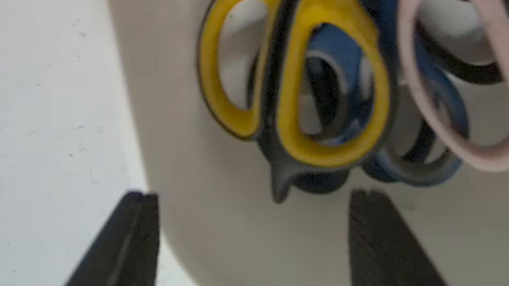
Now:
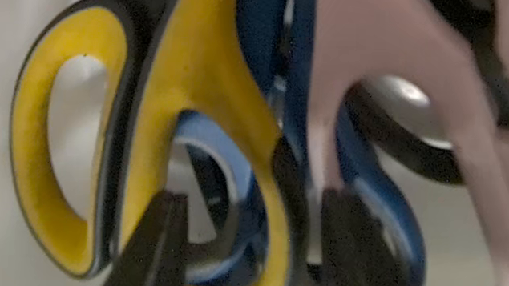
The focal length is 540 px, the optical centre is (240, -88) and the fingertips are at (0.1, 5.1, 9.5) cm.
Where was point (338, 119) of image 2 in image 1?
[419, 11]
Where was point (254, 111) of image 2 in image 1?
[370, 12]
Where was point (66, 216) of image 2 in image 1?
[231, 108]
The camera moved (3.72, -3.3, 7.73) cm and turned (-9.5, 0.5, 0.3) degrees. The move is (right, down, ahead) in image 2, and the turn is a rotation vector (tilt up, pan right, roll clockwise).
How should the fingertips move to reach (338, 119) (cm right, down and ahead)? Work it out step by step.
Same point in image 1: (419, 11)
Lens distortion: small
With the camera's turn undone = (419, 11) rotated by (9.5, -0.5, -0.3) degrees = (411, -81)
Parallax in y = -81 - 119 = -200 px
Pixels from centre = -81 - (-88) = 7 px
Depth = (focal length * move down - pixels from centre * move ahead) / parallax = (540 * (-3.3) - 7 * 7.73) / (-200) = (-1782 - 54.11) / (-200) = -1836.11 / (-200) = 9.2 cm
Right of the camera ~ 1.7 cm
Down from the camera ~ 3.3 cm
Offset = (right, down, depth) - fingertips = (1.7, 3.3, 9.2) - (0.1, 5.1, 9.5) = (1.6, -1.8, -0.3) cm
Is that point where the fingertips would close? maybe
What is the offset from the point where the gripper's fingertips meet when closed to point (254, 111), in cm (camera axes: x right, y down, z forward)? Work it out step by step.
Same point in image 1: (370, 12)
Lens distortion: small
With the camera's turn undone = (370, 12) rotated by (9.5, -0.5, -0.3) degrees = (363, -79)
Parallax in y = -79 - 111 = -190 px
Pixels from centre = -79 - (-88) = 9 px
Depth = (focal length * move down - pixels from centre * move ahead) / parallax = (540 * (-3.3) - 9 * 7.73) / (-190) = (-1782 - 69.57) / (-190) = -1851.57 / (-190) = 9.7 cm
Right of the camera ~ 0.3 cm
Down from the camera ~ 3.3 cm
Offset = (right, down, depth) - fingertips = (0.3, 3.3, 9.7) - (0.1, 5.1, 9.5) = (0.2, -1.8, 0.2) cm
Is that point where the fingertips would close? maybe
